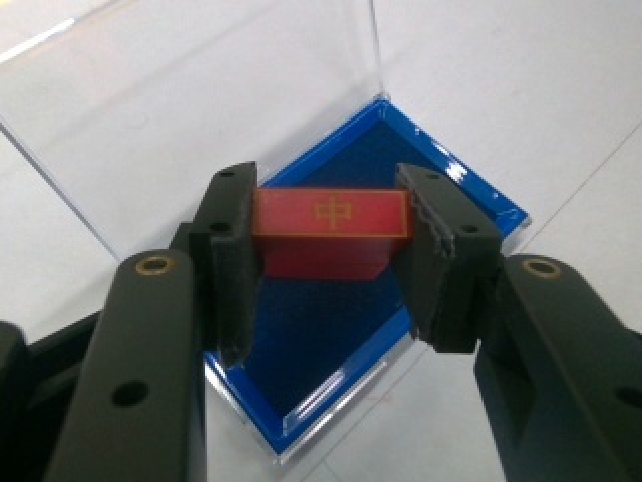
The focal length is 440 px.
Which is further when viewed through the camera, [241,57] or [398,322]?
[241,57]

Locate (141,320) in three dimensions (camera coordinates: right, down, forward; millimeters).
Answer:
(-27, 12, 63)

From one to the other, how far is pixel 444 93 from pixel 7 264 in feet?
0.726

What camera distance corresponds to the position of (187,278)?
0.240ft

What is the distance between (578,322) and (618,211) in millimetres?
165

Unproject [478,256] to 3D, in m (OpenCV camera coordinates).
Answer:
(0.029, 0.003, 0.084)

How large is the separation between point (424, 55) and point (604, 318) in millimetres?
203

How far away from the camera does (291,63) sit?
0.758 feet

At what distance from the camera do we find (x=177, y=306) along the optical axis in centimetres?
6.6

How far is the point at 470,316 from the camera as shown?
0.089 m

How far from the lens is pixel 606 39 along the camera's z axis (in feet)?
0.812

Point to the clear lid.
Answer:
(171,109)

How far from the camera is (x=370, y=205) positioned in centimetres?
10.3

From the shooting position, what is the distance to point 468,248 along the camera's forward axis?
0.083m

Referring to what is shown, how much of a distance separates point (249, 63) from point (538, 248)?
6.62 inches

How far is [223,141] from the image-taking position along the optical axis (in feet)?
0.683

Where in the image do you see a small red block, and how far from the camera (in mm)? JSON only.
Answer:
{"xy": [330, 223], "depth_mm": 100}

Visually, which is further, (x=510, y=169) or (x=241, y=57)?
(x=241, y=57)

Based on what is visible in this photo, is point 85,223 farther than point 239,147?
No
